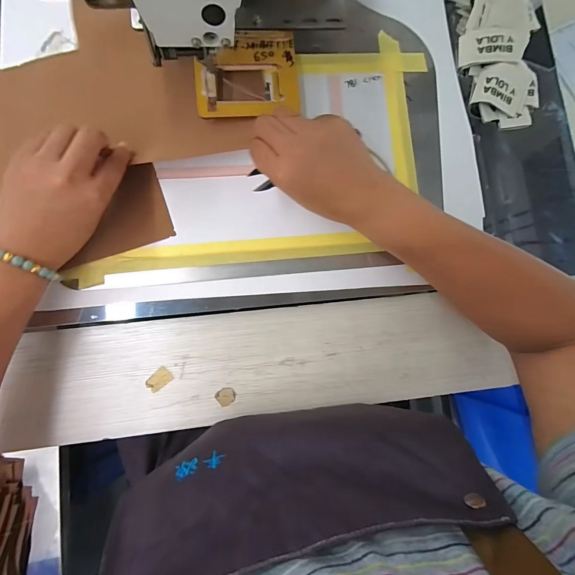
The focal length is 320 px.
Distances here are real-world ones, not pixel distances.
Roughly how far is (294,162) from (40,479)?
62.6 cm

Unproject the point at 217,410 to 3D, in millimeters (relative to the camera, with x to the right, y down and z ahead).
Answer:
(-72, 126, 332)

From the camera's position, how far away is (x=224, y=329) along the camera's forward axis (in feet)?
1.130

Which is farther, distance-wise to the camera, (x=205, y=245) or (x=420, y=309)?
(x=420, y=309)

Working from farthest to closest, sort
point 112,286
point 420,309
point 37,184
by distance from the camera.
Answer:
point 420,309 > point 112,286 > point 37,184

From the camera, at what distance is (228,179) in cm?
34.7

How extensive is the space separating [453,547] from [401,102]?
409 mm

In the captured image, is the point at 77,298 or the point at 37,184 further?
the point at 77,298

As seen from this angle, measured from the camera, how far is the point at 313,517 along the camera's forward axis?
201 millimetres

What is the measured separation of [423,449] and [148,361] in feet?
0.878

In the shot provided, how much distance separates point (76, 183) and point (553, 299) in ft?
1.320

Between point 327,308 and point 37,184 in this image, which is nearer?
point 37,184

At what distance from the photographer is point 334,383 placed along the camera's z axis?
346 mm

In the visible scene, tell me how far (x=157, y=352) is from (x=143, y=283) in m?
0.075

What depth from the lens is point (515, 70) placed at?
379 mm

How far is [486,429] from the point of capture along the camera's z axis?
55.4 centimetres

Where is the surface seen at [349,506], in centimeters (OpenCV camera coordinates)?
(3.9, 13.7, 20.2)

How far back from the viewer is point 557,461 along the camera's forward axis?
22.8 cm

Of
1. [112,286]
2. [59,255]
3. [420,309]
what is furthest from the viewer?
[420,309]

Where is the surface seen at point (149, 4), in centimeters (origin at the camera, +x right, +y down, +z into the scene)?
(-10.1, -20.7, 23.7)

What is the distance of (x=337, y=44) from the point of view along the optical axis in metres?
0.379

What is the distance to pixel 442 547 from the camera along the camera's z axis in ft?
0.630

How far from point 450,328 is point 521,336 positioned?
0.079 meters
